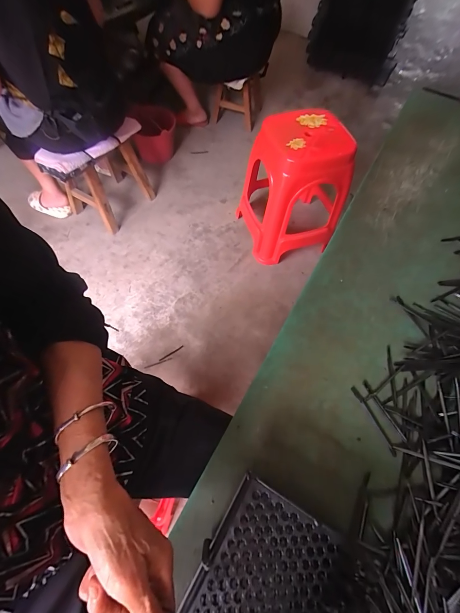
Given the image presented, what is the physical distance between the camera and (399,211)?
24.33 inches

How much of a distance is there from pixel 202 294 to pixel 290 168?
1.908ft

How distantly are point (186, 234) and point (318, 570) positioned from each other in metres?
1.266

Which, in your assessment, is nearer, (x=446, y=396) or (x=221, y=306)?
(x=446, y=396)

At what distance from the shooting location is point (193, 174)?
5.221 feet

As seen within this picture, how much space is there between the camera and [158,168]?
5.296 ft

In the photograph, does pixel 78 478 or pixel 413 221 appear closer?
pixel 78 478

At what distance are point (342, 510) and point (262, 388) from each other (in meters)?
0.185

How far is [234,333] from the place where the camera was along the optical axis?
1119mm

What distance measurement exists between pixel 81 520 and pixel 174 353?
33.73 inches

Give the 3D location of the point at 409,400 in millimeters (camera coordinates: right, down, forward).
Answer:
(283, 148, 440)

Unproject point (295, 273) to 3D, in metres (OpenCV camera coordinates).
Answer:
(0.295, -0.150, 1.257)

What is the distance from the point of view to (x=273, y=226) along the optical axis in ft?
3.765

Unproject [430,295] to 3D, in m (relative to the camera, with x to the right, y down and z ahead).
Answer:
(0.381, -0.022, 0.531)

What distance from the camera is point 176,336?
1.103 meters

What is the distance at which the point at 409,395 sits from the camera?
1.453 ft

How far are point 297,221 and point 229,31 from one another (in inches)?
33.70

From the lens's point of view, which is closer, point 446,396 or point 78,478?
point 78,478

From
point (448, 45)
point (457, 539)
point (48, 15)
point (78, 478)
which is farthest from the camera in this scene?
point (448, 45)

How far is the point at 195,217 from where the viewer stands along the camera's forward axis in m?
1.407

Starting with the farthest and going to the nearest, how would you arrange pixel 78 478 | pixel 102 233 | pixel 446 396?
pixel 102 233 → pixel 446 396 → pixel 78 478

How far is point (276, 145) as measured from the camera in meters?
0.993

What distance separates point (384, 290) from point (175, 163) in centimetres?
149.9
